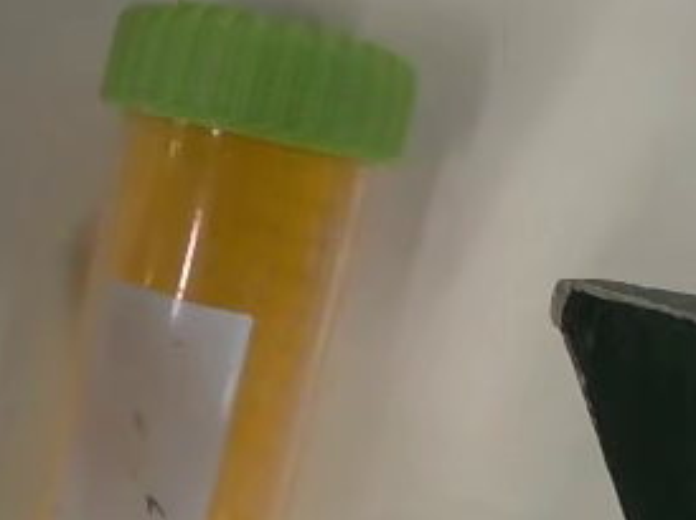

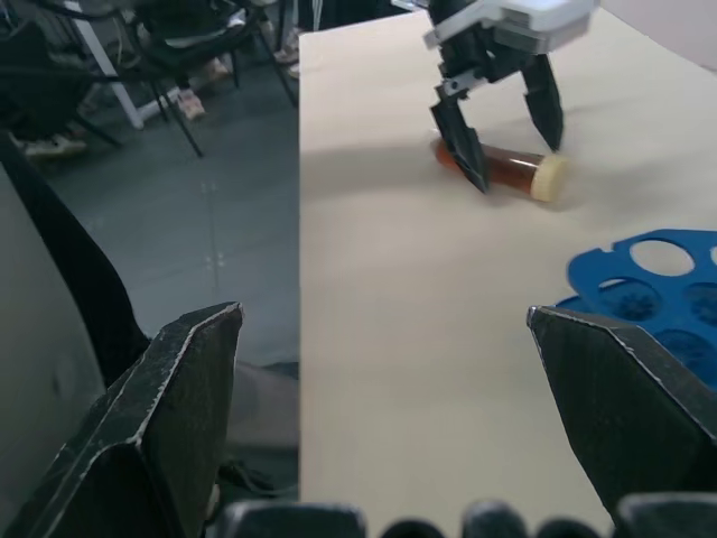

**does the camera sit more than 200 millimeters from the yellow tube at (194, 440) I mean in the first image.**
No.

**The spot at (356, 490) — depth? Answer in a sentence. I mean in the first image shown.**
The distance between the lens and the spot at (356, 490) is 139 millimeters.

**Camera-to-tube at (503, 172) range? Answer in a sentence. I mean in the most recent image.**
The z-distance from the camera to the tube at (503, 172) is 315 millimeters.

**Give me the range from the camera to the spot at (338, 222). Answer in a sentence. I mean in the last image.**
Measured from the camera, the spot at (338, 222) is 345 millimeters away.

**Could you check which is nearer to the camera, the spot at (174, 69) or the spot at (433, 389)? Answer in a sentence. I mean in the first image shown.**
In the depth comparison of the spot at (174, 69) and the spot at (433, 389), the closer one is the spot at (174, 69).

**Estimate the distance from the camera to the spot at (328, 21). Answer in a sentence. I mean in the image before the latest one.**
Seen from the camera, the spot at (328, 21) lies at a depth of 139 millimeters.

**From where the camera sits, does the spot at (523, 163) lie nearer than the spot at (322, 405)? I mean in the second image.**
No.

